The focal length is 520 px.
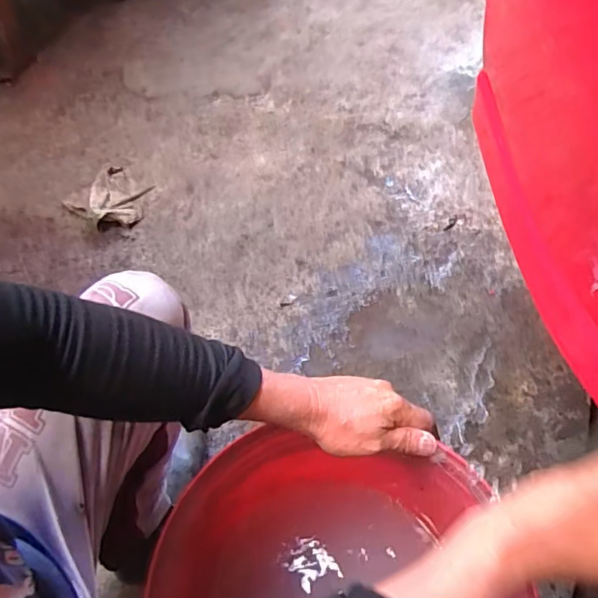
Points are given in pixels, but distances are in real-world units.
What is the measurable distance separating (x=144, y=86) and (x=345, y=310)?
883 millimetres

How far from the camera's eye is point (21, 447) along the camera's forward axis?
1.490 feet

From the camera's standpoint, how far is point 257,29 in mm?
1439

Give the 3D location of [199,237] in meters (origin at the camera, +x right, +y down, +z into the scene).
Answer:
(-0.204, -0.126, 1.059)

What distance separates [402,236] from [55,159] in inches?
32.19

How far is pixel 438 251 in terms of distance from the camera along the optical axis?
101.2cm

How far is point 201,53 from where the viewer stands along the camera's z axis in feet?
4.545

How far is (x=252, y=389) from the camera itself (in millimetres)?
407

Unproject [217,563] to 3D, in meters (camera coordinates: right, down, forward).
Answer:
(-0.086, 0.279, 0.545)

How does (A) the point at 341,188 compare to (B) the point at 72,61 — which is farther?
(B) the point at 72,61

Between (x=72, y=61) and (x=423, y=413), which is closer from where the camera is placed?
(x=423, y=413)

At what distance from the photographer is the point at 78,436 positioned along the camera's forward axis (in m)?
0.473

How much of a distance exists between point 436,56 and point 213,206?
733 millimetres

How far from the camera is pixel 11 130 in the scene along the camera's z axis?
4.044 ft

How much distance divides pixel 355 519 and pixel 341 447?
8.62 inches

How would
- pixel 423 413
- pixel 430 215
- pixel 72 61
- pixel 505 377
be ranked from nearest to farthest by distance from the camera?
pixel 423 413 → pixel 505 377 → pixel 430 215 → pixel 72 61

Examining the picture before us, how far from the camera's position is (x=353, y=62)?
1339 mm

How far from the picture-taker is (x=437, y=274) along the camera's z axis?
0.990m

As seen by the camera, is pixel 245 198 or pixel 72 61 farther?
pixel 72 61

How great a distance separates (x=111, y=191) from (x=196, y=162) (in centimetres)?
20.1

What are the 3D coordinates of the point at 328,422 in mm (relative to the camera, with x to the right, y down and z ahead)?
(25, 105, 440)

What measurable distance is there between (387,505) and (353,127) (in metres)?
0.893

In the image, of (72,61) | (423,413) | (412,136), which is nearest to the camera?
(423,413)
